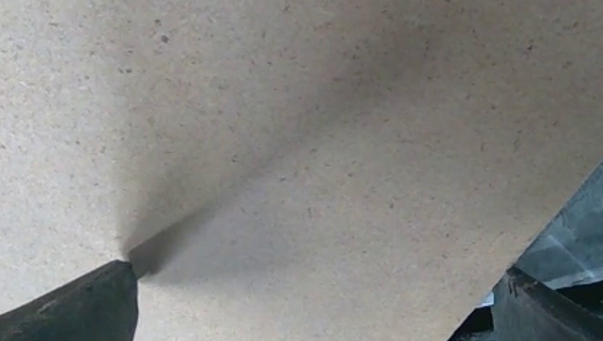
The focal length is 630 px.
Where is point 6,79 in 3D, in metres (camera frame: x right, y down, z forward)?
(-0.053, -0.016, 0.118)

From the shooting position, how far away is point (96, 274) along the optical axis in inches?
5.21

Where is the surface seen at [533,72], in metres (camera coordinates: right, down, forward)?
(0.038, -0.016, 0.102)

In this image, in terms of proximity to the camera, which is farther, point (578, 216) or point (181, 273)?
point (181, 273)

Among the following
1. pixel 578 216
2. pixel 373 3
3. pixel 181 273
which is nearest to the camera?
pixel 373 3

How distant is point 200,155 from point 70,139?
0.026 metres

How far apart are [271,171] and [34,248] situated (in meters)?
0.066

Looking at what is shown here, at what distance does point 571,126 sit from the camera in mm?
108

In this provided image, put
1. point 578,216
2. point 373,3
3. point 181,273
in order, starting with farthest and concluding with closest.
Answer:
point 181,273
point 578,216
point 373,3

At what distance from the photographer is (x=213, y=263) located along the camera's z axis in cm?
14.7

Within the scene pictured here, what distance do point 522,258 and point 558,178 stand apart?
0.096ft

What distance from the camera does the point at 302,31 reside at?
10.3 cm

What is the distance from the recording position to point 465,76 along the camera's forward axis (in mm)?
104

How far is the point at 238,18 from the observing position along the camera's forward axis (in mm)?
103

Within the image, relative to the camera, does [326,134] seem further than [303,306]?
No

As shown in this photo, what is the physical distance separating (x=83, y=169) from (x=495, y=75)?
83mm

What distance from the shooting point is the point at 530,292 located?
11.9cm

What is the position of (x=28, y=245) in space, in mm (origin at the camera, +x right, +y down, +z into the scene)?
(-64, 18, 152)

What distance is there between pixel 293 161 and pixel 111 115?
35mm

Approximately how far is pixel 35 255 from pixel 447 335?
0.337 feet

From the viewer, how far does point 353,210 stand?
129 mm

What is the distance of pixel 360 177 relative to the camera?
4.83 inches

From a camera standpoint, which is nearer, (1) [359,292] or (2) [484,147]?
(2) [484,147]
